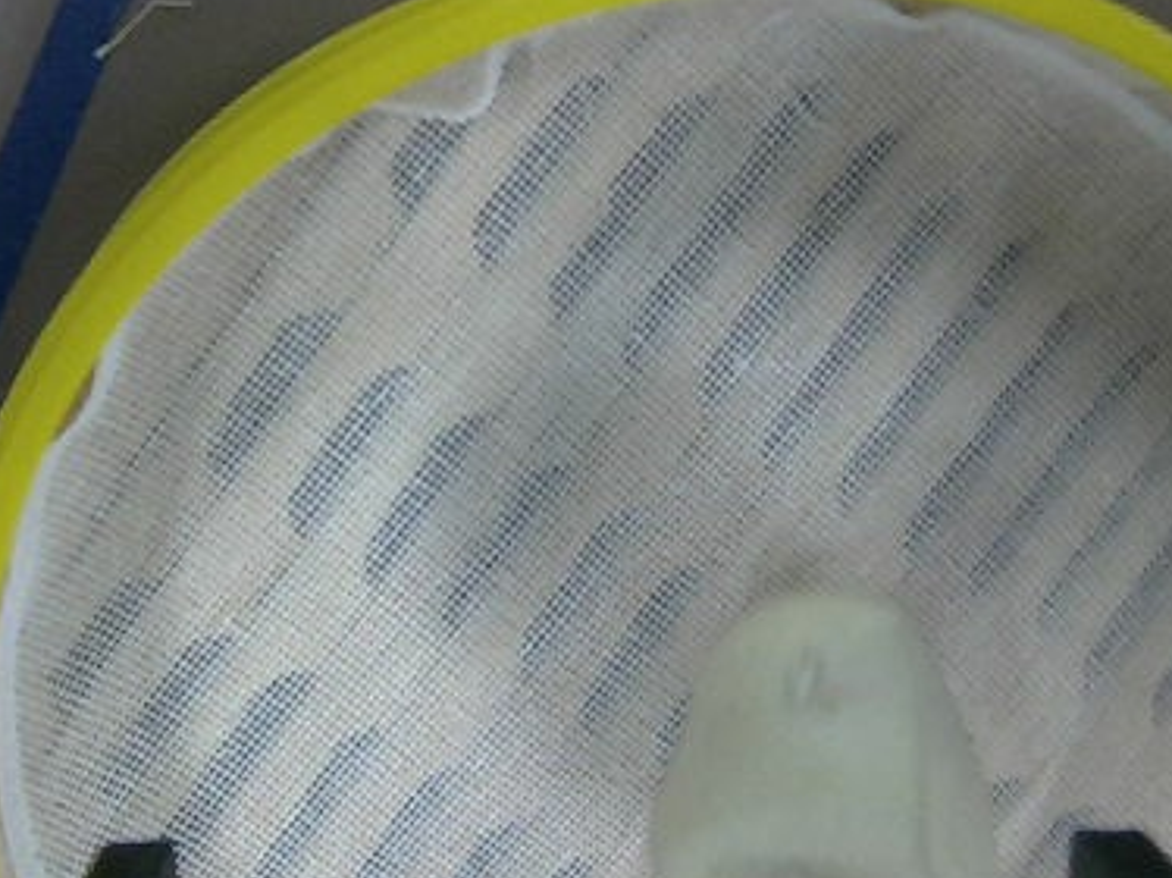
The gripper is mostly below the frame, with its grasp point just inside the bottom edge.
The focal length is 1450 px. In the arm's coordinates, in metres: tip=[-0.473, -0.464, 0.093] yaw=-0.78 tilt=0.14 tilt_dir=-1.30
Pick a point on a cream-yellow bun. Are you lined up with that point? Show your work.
Cream-yellow bun: pixel (835, 798)
Where the gripper would land: (524, 634)
Error right in the picture ≈ 0.052 m
Error up in the picture ≈ -0.031 m
Picture right, in the arm's axes = (cos(yaw), sin(yaw)) = (cos(-0.78), sin(-0.78)) = (0.711, -0.703)
Picture up, in the arm's axes = (-sin(yaw), cos(yaw)) = (0.703, 0.711)
Move = error right × picture right + error up × picture up = 0.052 × (0.711, -0.703) + (-0.031) × (0.703, 0.711) = (0.015, -0.059) m
Target = tip + move = (-0.473, -0.464) + (0.015, -0.059) = (-0.458, -0.523) m
Distance to move = √(0.015² + (-0.059)²) = 0.061 m
Lined up (within 0.02 m)? 0.061 ≥ 0.02, so no
